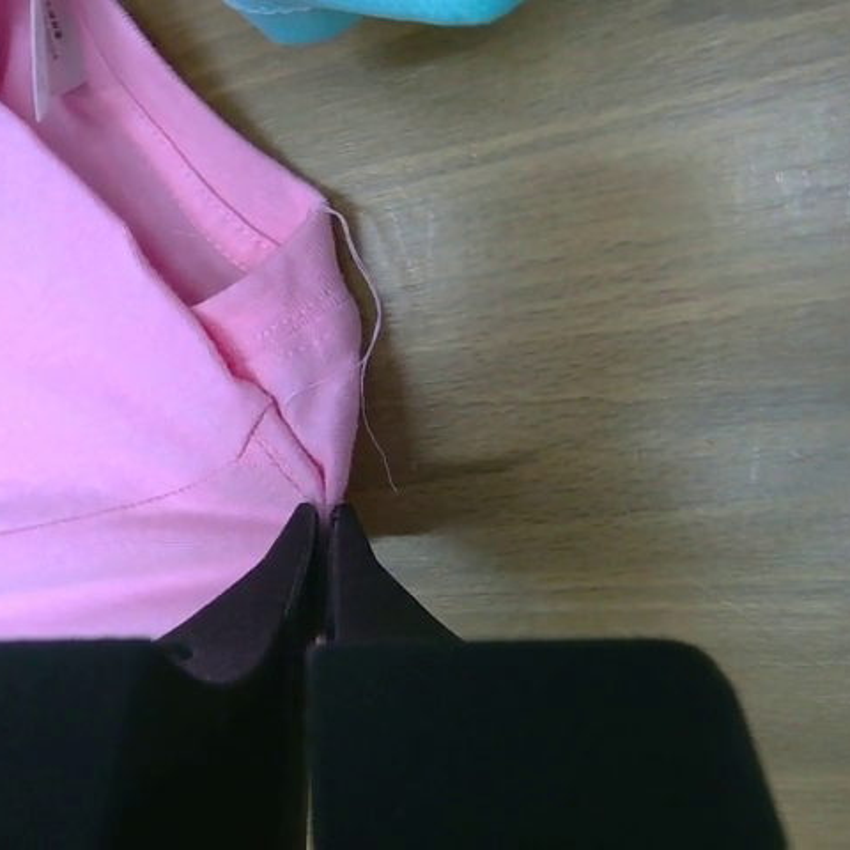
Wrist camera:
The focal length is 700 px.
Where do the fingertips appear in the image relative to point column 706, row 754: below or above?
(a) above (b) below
(a)
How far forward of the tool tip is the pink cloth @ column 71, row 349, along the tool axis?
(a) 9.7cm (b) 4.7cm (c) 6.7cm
(b)
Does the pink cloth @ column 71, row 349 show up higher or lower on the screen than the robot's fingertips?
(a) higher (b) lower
(a)
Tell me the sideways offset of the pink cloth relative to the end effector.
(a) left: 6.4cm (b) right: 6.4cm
(a)
